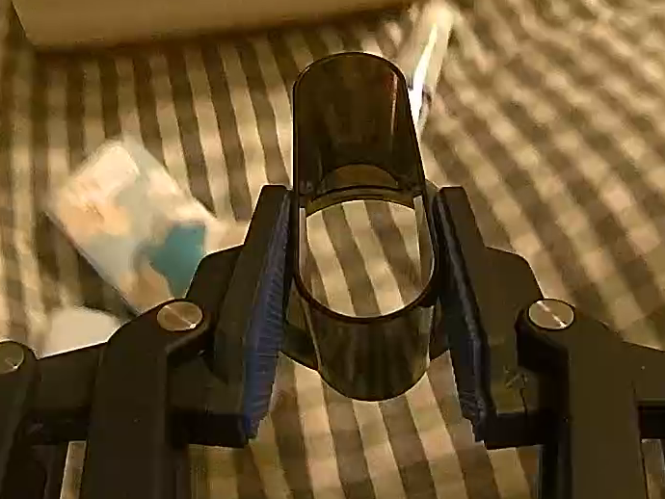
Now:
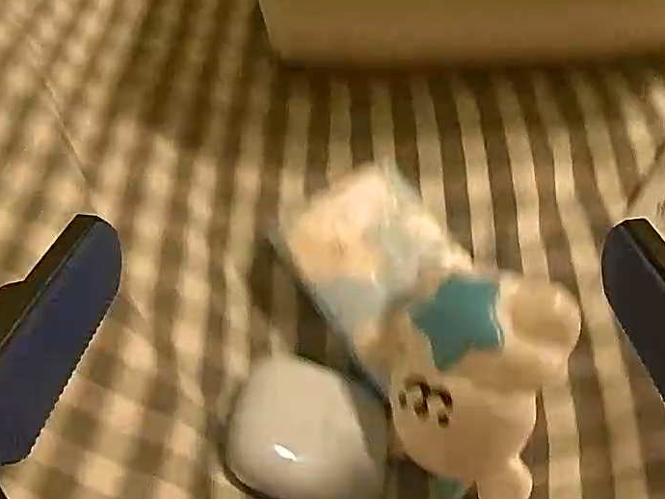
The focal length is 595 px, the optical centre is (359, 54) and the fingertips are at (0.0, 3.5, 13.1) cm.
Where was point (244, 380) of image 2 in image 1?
[44, 332]
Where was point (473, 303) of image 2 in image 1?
[189, 244]
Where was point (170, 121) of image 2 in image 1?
out of view
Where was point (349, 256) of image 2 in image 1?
[105, 218]
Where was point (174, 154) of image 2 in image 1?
out of view
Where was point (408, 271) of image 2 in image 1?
[146, 225]
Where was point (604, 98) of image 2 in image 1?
[319, 55]
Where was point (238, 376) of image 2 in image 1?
[39, 328]
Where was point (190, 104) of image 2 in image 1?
out of view
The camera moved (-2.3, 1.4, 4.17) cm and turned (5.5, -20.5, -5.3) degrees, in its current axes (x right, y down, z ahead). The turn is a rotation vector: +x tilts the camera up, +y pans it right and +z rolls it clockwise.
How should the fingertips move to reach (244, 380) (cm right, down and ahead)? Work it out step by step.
Match in image 1: (44, 332)
Lens distortion: too large to triangulate
Estimated depth ≈ 16.6 cm
Right of the camera ≈ -3.6 cm
Down from the camera ≈ 10.4 cm
From the fingertips = (right, down, depth) - fingertips = (-3.6, 10.4, 16.6) - (0.0, 3.5, 13.1) = (-3.6, 6.9, 3.5) cm
Would closing now pinch that exact spot? no
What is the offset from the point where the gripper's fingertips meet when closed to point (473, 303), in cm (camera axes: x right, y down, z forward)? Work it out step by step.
Match in image 1: (189, 244)
Lens distortion: too large to triangulate
Estimated depth ≈ 14.0 cm
Right of the camera ≈ 2.9 cm
Down from the camera ≈ 6.4 cm
From the fingertips = (right, down, depth) - fingertips = (2.9, 6.4, 14.0) - (0.0, 3.5, 13.1) = (2.9, 2.9, 0.9) cm
Would closing now pinch that exact spot? no
